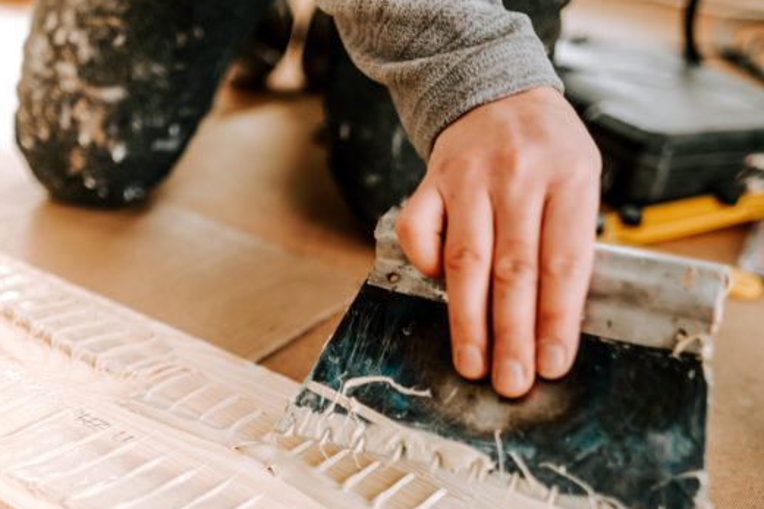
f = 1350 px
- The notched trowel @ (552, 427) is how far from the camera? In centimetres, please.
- Approx. 66.1 centimetres
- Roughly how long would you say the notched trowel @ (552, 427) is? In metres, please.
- Approx. 0.192 metres
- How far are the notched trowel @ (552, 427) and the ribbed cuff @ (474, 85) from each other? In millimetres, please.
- Approx. 183 millimetres
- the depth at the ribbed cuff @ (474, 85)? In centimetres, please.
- Approx. 69.8 centimetres
